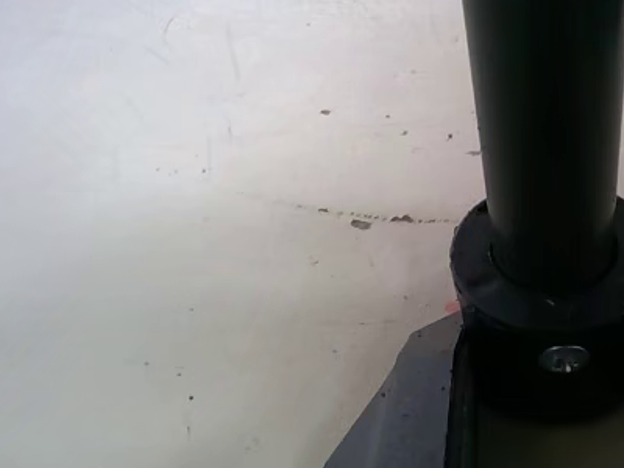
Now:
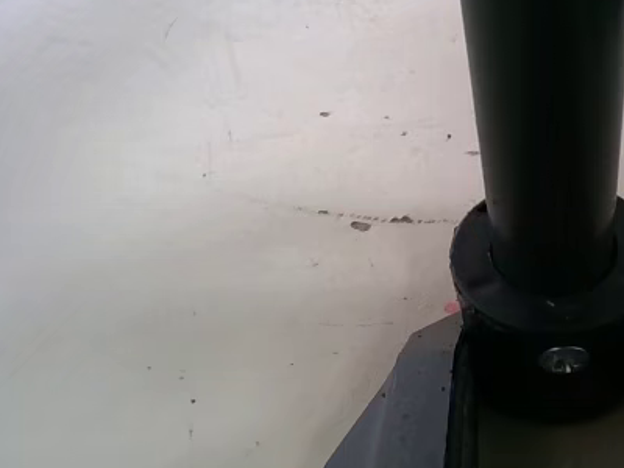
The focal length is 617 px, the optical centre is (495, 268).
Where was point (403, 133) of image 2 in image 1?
[404, 132]
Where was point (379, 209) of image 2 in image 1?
[380, 208]
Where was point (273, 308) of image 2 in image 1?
[272, 305]
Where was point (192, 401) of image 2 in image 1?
[190, 398]
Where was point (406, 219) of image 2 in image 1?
[407, 218]
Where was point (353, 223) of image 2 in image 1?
[353, 222]
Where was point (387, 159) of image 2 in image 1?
[388, 158]
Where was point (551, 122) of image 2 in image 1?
[560, 122]
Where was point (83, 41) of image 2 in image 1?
[81, 35]
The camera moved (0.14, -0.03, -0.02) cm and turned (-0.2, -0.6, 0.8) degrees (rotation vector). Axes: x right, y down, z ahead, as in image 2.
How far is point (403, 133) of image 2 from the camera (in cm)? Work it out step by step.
Match in image 1: (404, 132)
Lens distortion: small
With the camera's turn undone = (404, 132) rotated by (0.2, 0.6, -0.8) degrees = (409, 131)
Disparity in x = 409 − 403 = 6 px, too small to triangulate
Estimated depth ≈ 14.3 cm
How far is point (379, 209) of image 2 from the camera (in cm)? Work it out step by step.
Match in image 1: (380, 208)
Lens distortion: small
With the camera's turn undone = (380, 208) rotated by (0.2, 0.6, -0.8) degrees = (386, 208)
Disparity in x = 386 − 379 = 7 px, too small to triangulate
Estimated depth ≈ 12.7 cm
